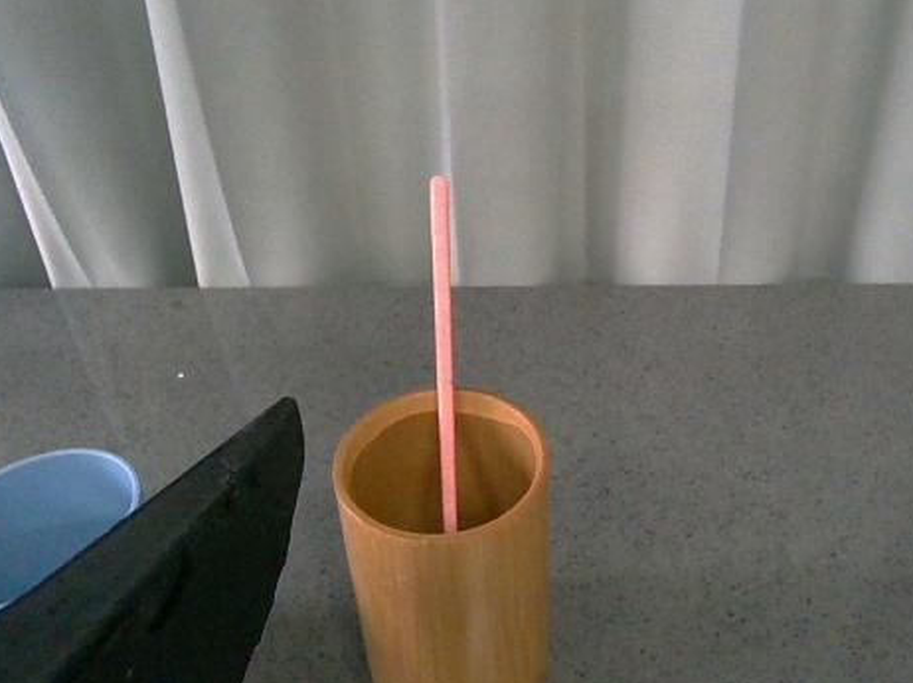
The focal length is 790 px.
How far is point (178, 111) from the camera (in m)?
0.55
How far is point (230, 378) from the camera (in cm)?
54.1
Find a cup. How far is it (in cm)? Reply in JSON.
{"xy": [451, 605], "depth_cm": 28.0}
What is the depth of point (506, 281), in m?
0.64
